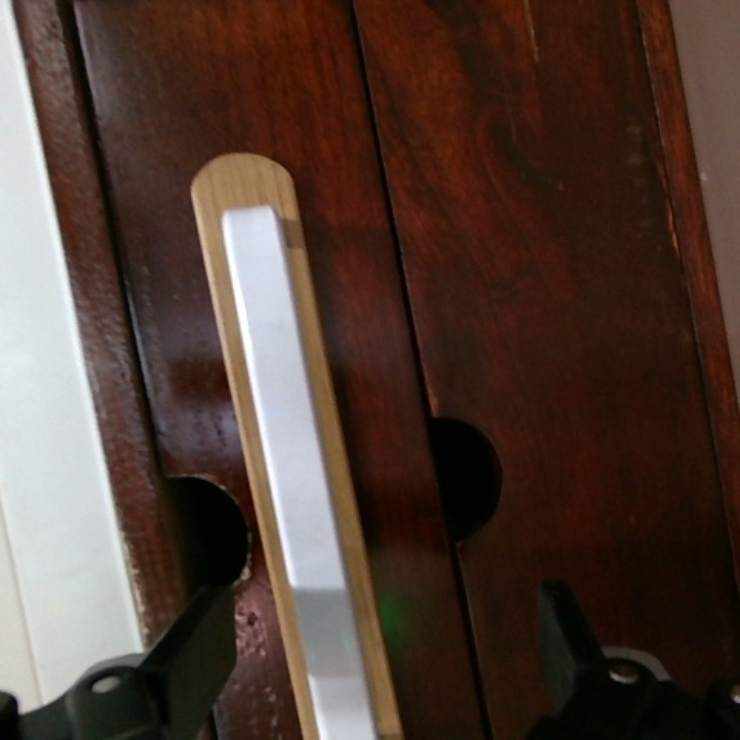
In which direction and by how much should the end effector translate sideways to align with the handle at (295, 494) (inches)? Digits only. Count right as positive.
-0.8
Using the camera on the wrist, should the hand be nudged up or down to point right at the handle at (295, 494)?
up
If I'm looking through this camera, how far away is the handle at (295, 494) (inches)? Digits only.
5.9
